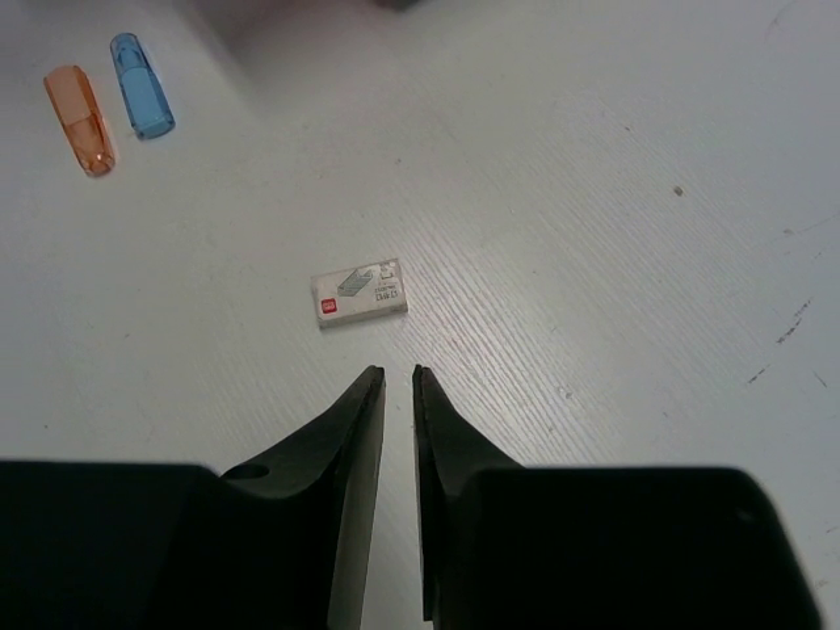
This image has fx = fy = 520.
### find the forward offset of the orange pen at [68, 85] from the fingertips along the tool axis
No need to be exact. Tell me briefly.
Close to 27 cm.

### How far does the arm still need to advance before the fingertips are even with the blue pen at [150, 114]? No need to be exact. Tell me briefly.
24 cm in the pointing direction.

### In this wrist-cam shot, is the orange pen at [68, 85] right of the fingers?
No

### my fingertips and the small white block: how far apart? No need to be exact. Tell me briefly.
17 cm, roughly.

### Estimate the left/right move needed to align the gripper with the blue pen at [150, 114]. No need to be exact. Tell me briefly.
18 cm to the left, more or less.

